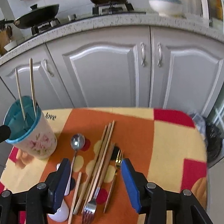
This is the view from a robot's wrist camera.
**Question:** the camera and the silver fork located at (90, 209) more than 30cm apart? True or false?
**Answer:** False

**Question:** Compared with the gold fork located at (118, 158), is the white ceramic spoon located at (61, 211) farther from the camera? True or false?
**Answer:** False

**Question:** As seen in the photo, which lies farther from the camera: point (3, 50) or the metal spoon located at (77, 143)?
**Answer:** Probably point (3, 50).

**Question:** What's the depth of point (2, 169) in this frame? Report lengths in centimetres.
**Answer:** 54.0cm, roughly.

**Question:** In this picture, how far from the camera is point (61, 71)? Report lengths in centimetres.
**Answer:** It's 57.3cm away.

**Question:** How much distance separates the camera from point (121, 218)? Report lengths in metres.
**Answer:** 0.182m.

